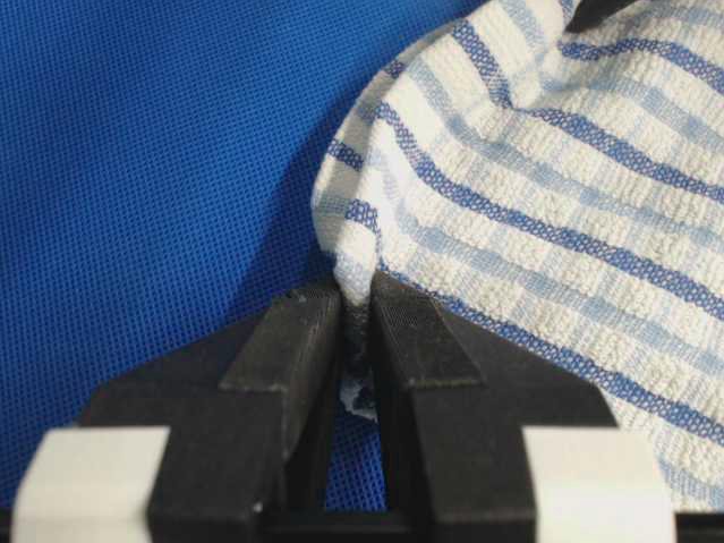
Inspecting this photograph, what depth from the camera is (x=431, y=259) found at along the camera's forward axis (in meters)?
0.158

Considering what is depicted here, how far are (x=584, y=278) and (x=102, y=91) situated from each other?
128 millimetres

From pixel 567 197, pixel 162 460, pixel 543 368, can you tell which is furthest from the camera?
pixel 567 197

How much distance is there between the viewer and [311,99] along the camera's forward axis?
0.595 feet

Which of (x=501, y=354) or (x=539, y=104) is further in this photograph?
(x=539, y=104)

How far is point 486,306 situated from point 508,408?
6.6 centimetres

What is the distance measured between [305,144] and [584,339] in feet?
0.265

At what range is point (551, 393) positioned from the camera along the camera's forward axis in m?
0.091

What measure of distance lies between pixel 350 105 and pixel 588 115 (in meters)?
0.058

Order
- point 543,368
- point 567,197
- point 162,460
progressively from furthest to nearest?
1. point 567,197
2. point 543,368
3. point 162,460

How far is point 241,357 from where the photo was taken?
103 mm

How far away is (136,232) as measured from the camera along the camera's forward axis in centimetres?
17.2

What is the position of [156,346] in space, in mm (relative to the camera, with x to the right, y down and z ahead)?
(-47, 17, 164)

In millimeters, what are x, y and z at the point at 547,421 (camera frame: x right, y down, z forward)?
(22, 18, 86)

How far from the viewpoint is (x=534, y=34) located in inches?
6.67

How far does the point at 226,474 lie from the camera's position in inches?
2.89

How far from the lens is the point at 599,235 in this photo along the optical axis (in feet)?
0.503

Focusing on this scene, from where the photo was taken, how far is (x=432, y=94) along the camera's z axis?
0.162 meters

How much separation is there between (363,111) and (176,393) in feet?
0.303

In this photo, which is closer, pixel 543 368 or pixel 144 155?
pixel 543 368

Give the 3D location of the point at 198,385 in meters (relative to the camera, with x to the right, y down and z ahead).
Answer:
(-0.021, 0.015, 0.094)

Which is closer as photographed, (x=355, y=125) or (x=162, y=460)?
(x=162, y=460)

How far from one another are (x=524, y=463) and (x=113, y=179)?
0.134 m
